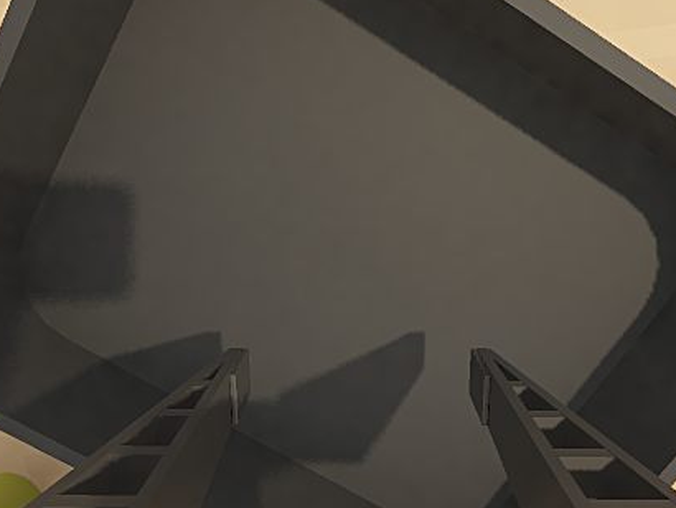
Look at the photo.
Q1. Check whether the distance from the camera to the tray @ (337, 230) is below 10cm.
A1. No.

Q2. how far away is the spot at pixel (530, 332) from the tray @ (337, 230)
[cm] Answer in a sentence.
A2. The Euclidean distance from the tray @ (337, 230) to the spot at pixel (530, 332) measures 8.0cm.

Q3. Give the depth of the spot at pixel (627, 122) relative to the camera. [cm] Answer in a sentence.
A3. Along the camera's viewing axis, the spot at pixel (627, 122) is 15.9cm out.

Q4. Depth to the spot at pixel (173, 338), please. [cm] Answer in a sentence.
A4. Looking through the camera, the spot at pixel (173, 338) is about 20.0cm away.

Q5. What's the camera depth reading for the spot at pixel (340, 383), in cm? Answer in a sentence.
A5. The spot at pixel (340, 383) is at a depth of 20.2cm.

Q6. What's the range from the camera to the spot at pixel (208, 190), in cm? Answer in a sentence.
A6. The spot at pixel (208, 190) sits 18.5cm from the camera.

